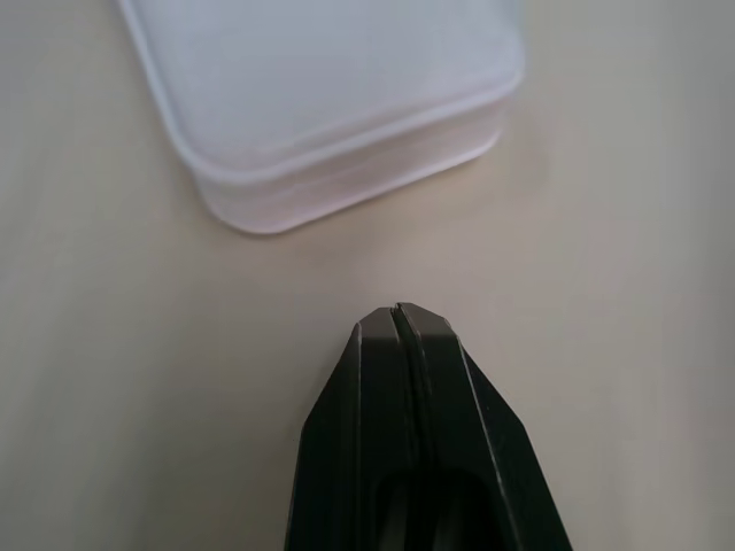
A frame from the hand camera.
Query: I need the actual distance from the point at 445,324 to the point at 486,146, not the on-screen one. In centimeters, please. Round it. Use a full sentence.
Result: The point at 486,146 lies at a distance from the point at 445,324 of about 6 cm.
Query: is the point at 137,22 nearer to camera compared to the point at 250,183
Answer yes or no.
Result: No
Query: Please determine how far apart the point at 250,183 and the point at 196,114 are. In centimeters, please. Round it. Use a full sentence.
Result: Measured in 3D, the distance from the point at 250,183 to the point at 196,114 is 2 cm.
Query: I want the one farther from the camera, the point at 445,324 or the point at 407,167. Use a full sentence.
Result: Out of the point at 445,324 and the point at 407,167, the one further from the camera is the point at 407,167.
